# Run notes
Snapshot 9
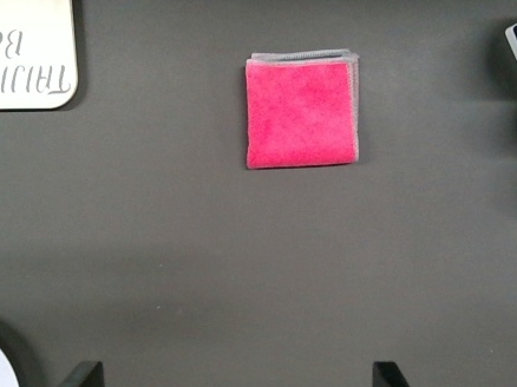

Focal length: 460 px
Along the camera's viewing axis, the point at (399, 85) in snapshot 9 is 50 cm out.
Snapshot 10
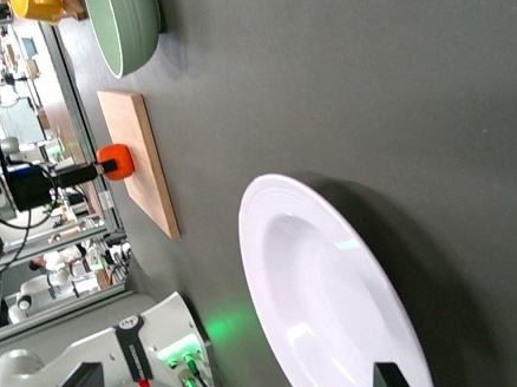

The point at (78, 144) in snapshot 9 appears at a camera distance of 52 cm.
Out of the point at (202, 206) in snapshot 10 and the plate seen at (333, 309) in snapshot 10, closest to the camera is the plate seen at (333, 309) in snapshot 10.
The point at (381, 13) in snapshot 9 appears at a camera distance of 49 cm.
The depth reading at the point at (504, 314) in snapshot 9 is 53 cm.
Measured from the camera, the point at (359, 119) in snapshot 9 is 51 cm away.
